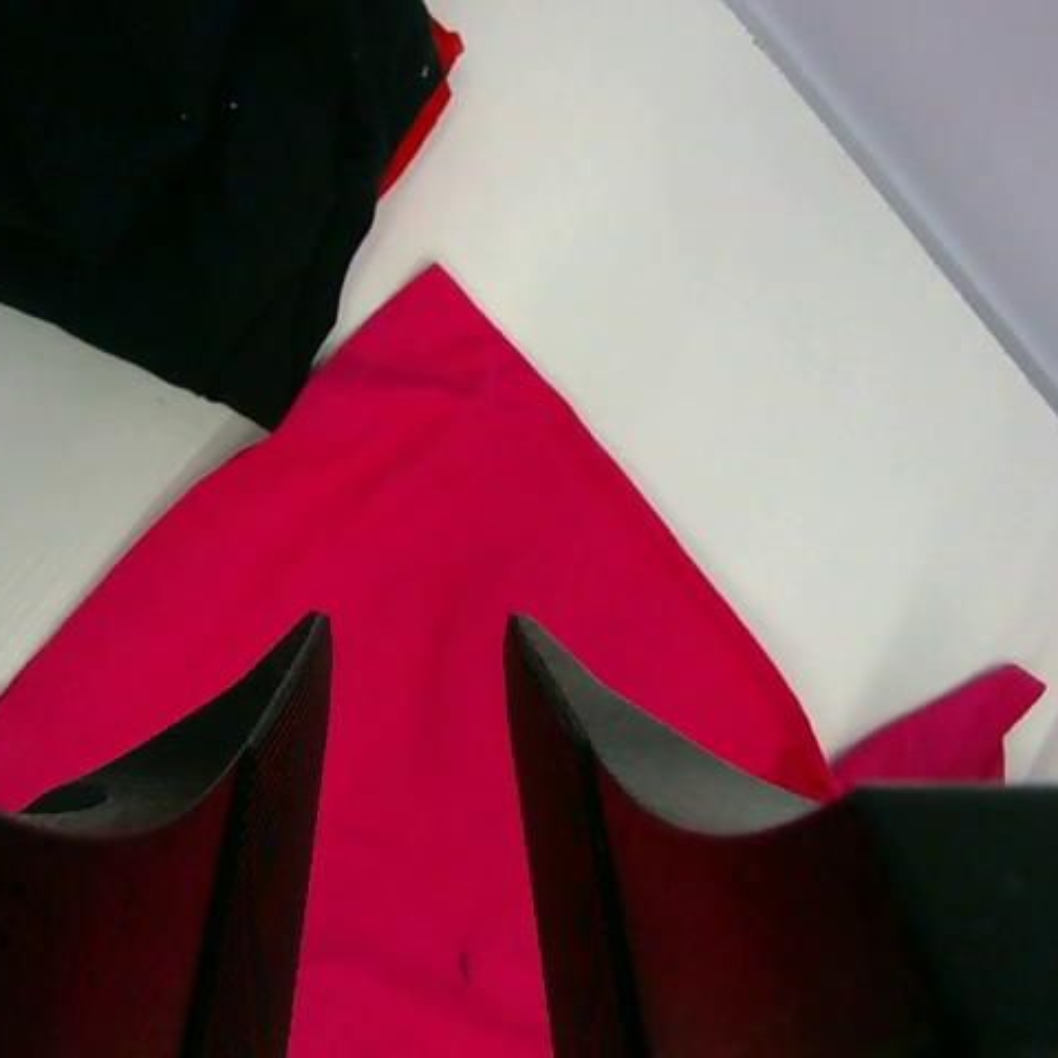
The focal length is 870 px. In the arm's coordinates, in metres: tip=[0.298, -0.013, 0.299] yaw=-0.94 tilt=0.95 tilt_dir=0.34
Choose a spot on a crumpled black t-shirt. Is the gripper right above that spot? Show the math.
Crumpled black t-shirt: pixel (126, 155)
Where the gripper would land: (196, 580)
Gap right in the image: about -0.039 m
Gap up in the image: about 0.154 m
Image right, in the arm's axes = (cos(yaw), sin(yaw)) = (cos(-0.94), sin(-0.94)) = (0.590, -0.808)
Image up, in the arm's axes = (-sin(yaw), cos(yaw)) = (0.808, 0.590)
Move = gap right * image right + gap up * image up = -0.039 * (0.590, -0.808) + 0.154 * (0.808, 0.590) = (0.101, 0.122) m
Target = tip + move = (0.298, -0.013) + (0.101, 0.122) = (0.399, 0.109) m
Distance to move = sqrt(0.101^2 + 0.122^2) = 0.158 m
Lined up (within 0.02 m)? 0.158 >= 0.02, so no
